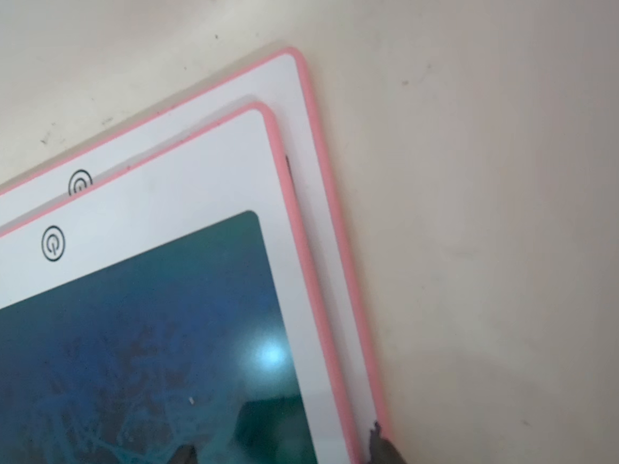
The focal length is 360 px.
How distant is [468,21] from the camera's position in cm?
9.7

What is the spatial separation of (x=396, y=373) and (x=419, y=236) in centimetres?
3.7

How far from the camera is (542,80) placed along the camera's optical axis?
0.305 feet

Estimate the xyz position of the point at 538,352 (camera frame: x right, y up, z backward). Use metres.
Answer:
(0.058, -0.029, -0.097)

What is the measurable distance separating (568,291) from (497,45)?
59mm

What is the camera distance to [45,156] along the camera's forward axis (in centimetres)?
12.8

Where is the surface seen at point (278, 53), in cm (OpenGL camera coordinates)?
(-0.9, 4.7, -10.6)

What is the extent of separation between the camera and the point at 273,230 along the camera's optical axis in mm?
100

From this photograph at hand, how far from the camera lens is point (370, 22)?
104 mm

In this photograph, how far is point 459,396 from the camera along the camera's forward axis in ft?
0.334

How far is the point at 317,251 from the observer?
10.0 centimetres

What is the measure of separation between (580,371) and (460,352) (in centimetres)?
2.8

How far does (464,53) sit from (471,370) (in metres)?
0.078

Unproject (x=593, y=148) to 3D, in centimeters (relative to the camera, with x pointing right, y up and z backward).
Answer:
(6.5, 1.7, -9.1)

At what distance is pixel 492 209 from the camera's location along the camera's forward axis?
0.318 ft

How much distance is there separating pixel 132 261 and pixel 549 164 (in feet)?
0.384

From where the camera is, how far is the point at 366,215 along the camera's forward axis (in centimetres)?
10.4

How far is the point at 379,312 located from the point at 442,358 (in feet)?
0.068
